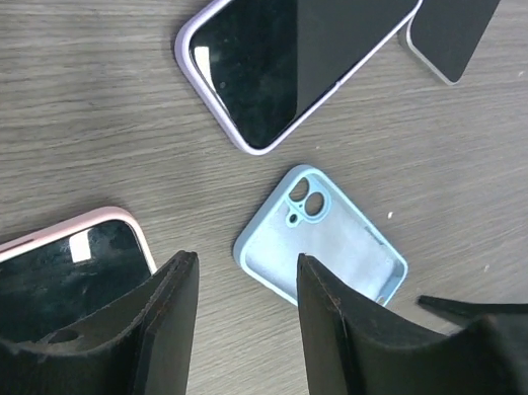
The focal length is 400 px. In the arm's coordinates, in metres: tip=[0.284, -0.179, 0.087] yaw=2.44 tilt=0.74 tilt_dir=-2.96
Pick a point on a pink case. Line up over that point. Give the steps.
Pink case: at (42, 268)
Spot straight below the gripper: (176, 205)
Gap right in the image: about -0.067 m
Gap up in the image: about -0.016 m
Image right, in the arm's axes = (cos(yaw), sin(yaw)) = (cos(2.44), sin(2.44)) = (-0.764, 0.645)
Image up, in the arm's axes = (-sin(yaw), cos(yaw)) = (-0.645, -0.764)
Move = gap right * image right + gap up * image up = -0.067 * (-0.764, 0.645) + (-0.016) * (-0.645, -0.764) = (0.062, -0.031) m
Target = tip + move = (0.284, -0.179) + (0.062, -0.031) = (0.346, -0.210) m
Distance to move = sqrt(0.062^2 + (-0.031)^2) = 0.069 m
Already lined up (within 0.02 m)? 0.069 >= 0.02, so no
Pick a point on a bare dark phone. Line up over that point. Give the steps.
Bare dark phone: at (462, 15)
Spot straight below the gripper: (176, 205)
Gap right in the image: about 0.205 m
Gap up in the image: about 0.104 m
Image right, in the arm's axes = (cos(yaw), sin(yaw)) = (cos(2.44), sin(2.44)) = (-0.764, 0.645)
Image up, in the arm's axes = (-sin(yaw), cos(yaw)) = (-0.645, -0.764)
Move = gap right * image right + gap up * image up = 0.205 * (-0.764, 0.645) + 0.104 * (-0.645, -0.764) = (-0.224, 0.053) m
Target = tip + move = (0.284, -0.179) + (-0.224, 0.053) = (0.060, -0.126) m
Distance to move = sqrt((-0.224)^2 + 0.053^2) = 0.230 m
Already lined up (within 0.02 m)? 0.230 >= 0.02, so no
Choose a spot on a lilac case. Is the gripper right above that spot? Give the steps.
Lilac case: at (296, 45)
Spot straight below the gripper: (176, 205)
Gap right in the image: about 0.065 m
Gap up in the image: about 0.080 m
Image right, in the arm's axes = (cos(yaw), sin(yaw)) = (cos(2.44), sin(2.44)) = (-0.764, 0.645)
Image up, in the arm's axes = (-sin(yaw), cos(yaw)) = (-0.645, -0.764)
Move = gap right * image right + gap up * image up = 0.065 * (-0.764, 0.645) + 0.080 * (-0.645, -0.764) = (-0.101, -0.019) m
Target = tip + move = (0.284, -0.179) + (-0.101, -0.019) = (0.183, -0.198) m
Distance to move = sqrt((-0.101)^2 + (-0.019)^2) = 0.103 m
Lined up (within 0.02 m)? 0.103 >= 0.02, so no
